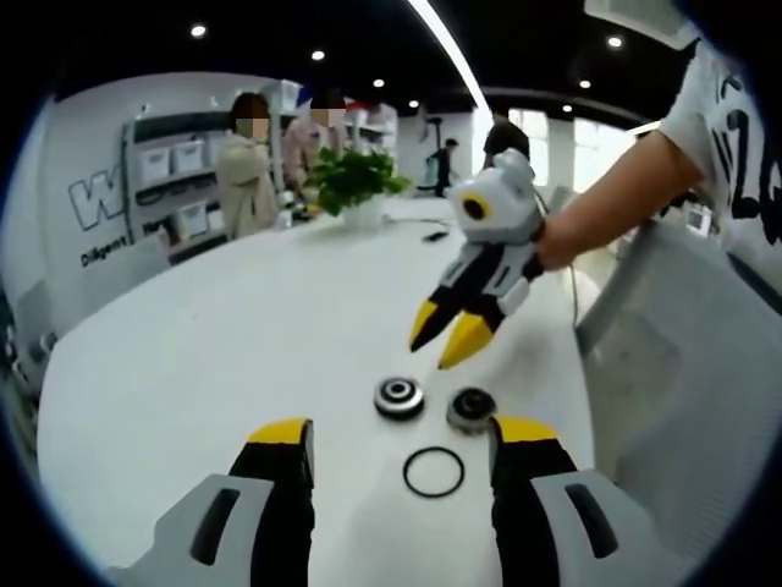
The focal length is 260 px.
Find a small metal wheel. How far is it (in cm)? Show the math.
Location: (397, 394)
Edge pixels: (374, 398), (423, 398)
Apparent span = 423 - 374 = 49 px
True span ≈ 4.1 cm
Depth = focal length × true span / apparent span = 260 × 4.1 / 49 = 21.8 cm
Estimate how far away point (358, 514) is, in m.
0.128
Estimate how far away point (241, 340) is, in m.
0.310
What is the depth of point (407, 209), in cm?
128.8
